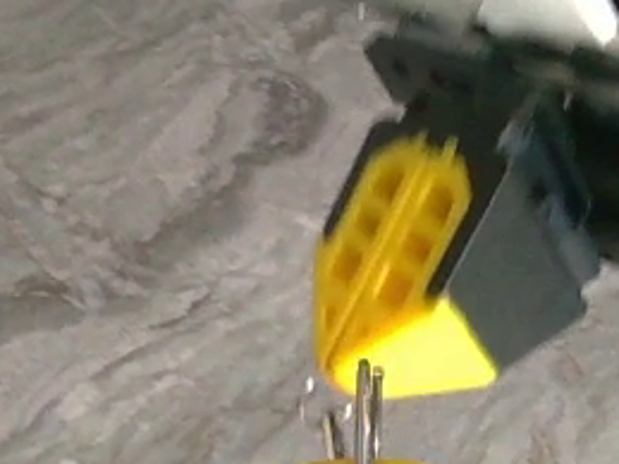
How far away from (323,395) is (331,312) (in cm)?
21.5

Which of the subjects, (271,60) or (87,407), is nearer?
(87,407)

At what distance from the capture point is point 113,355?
47.7 centimetres

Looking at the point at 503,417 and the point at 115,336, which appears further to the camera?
the point at 115,336

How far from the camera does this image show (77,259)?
1.753 feet

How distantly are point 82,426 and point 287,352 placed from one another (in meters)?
0.10

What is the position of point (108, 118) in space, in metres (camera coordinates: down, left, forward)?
(-0.079, 0.139, 0.652)

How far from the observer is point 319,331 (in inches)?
9.65

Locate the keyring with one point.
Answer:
(359, 434)

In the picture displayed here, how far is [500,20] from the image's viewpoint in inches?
9.02

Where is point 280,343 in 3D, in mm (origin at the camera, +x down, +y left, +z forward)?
(55, 14, 480)

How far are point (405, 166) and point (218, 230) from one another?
1.046 feet

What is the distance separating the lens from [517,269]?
230 millimetres

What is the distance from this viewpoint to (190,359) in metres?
0.47

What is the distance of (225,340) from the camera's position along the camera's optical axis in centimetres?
48.1

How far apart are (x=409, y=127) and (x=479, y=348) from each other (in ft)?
0.20

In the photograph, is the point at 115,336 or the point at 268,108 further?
the point at 268,108

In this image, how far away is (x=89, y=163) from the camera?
1.993ft
